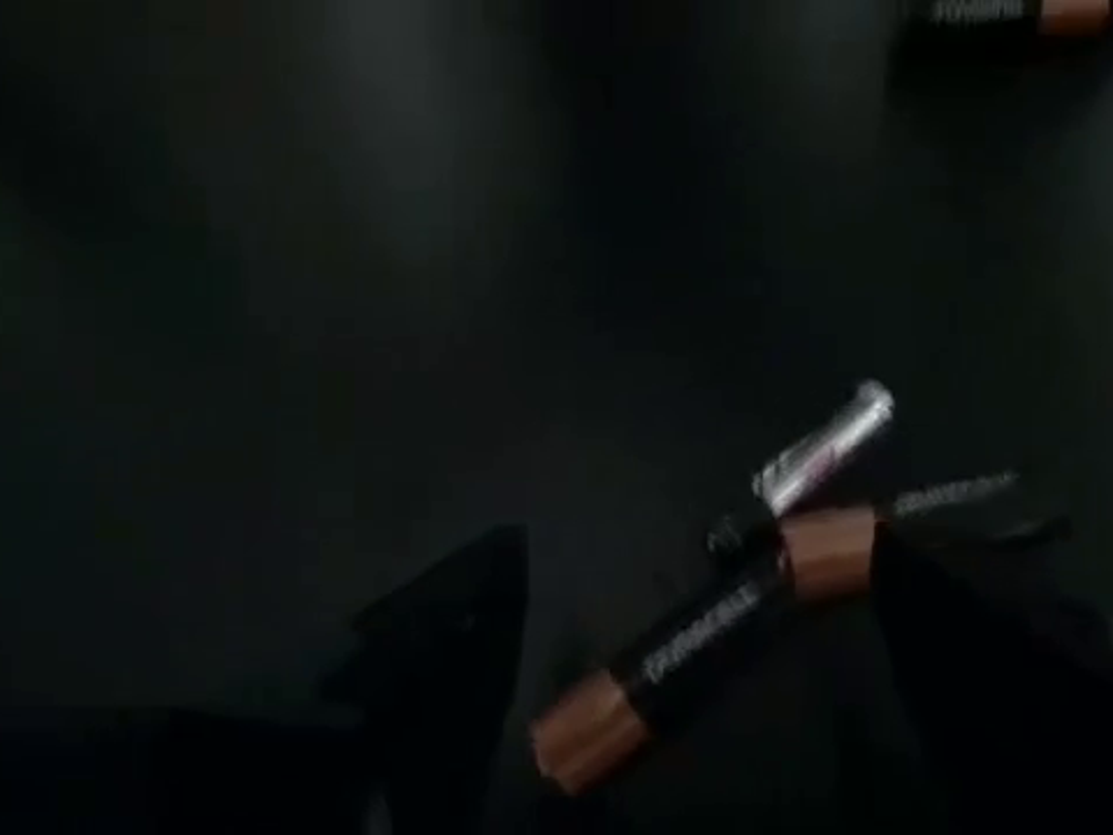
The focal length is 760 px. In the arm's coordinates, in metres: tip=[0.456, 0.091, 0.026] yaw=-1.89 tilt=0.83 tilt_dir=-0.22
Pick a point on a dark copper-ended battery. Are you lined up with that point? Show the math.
Dark copper-ended battery: at (671, 662)
Where the gripper would land if lowered vertically: (698, 589)
Offset right in the image ≈ -0.004 m
Offset up in the image ≈ -0.012 m
Image right, in the arm's axes = (cos(yaw), sin(yaw)) = (cos(-1.89), sin(-1.89)) = (-0.314, -0.949)
Image up, in the arm's axes = (-sin(yaw), cos(yaw)) = (0.949, -0.314)
Move = offset right * image right + offset up * image up = -0.004 * (-0.314, -0.949) + (-0.012) * (0.949, -0.314) = (-0.010, 0.008) m
New position = tip + move = (0.456, 0.091) + (-0.010, 0.008) = (0.446, 0.099) m
Length of the move = sqrt((-0.010)^2 + 0.008^2) = 0.013 m
Lined up (within 0.02 m)? 0.013 < 0.02, so yes
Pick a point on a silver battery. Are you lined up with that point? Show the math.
Silver battery: at (824, 453)
Where the gripper would land if lowered vertically: (698, 589)
Offset right in the image ≈ 0.025 m
Offset up in the image ≈ 0.026 m
Image right, in the arm's axes = (cos(yaw), sin(yaw)) = (cos(-1.89), sin(-1.89)) = (-0.314, -0.949)
Image up, in the arm's axes = (-sin(yaw), cos(yaw)) = (0.949, -0.314)
Move = offset right * image right + offset up * image up = 0.025 * (-0.314, -0.949) + 0.026 * (0.949, -0.314) = (0.017, -0.032) m
New position = tip + move = (0.456, 0.091) + (0.017, -0.032) = (0.473, 0.059) m
Length of the move = sqrt(0.017^2 + (-0.032)^2) = 0.036 m
Lined up (within 0.02 m)? 0.036 >= 0.02, so no
